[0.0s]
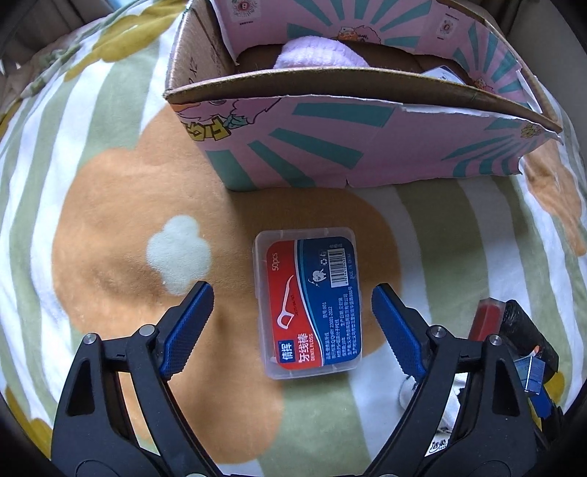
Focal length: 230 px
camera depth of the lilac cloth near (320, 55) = 0.131 m
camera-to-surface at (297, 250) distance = 0.110 m
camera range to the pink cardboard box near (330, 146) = 0.105 m
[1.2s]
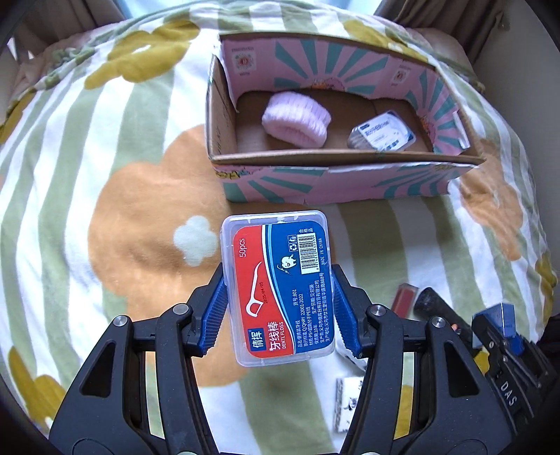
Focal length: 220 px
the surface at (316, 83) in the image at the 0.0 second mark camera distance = 0.063 m
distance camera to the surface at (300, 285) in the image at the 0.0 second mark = 0.106 m
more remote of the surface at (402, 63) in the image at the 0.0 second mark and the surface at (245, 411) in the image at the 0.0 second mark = the surface at (402, 63) in the image at the 0.0 second mark
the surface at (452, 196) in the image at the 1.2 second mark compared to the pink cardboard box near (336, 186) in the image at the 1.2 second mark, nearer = the pink cardboard box near (336, 186) in the image at the 1.2 second mark
